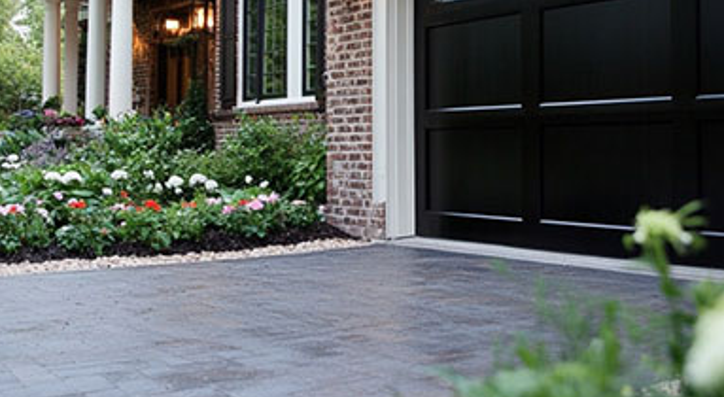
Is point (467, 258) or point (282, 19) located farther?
point (282, 19)

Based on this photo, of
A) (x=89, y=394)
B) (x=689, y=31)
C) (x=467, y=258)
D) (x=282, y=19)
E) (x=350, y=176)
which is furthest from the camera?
(x=282, y=19)

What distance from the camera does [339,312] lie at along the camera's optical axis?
453 centimetres

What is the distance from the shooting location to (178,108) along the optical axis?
38.1 ft

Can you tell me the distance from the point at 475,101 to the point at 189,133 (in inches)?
194

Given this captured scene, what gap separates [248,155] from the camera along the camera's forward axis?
9.04 metres

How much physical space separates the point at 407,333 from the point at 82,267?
11.1 ft

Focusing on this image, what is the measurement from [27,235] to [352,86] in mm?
2885

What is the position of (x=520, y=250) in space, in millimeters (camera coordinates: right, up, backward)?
(1179, -383, -6729)

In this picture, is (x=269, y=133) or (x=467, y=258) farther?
(x=269, y=133)

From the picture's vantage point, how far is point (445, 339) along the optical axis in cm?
381

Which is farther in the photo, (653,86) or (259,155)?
(259,155)

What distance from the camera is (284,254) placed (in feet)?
23.4

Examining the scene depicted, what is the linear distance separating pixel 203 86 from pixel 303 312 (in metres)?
7.51

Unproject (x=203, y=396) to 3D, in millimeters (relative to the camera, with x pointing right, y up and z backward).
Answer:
(-514, -642, -3034)

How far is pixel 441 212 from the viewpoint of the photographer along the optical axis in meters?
7.53

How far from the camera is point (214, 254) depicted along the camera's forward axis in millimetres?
7292

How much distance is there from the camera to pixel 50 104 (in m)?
13.6

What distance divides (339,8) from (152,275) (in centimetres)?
319

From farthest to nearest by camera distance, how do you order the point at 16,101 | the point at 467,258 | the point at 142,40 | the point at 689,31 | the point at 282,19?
1. the point at 16,101
2. the point at 142,40
3. the point at 282,19
4. the point at 467,258
5. the point at 689,31

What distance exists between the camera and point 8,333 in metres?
4.15

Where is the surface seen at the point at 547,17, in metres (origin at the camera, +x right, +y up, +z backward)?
(1.32, 1.28, -6.40)

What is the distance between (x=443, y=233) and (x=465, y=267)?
148cm
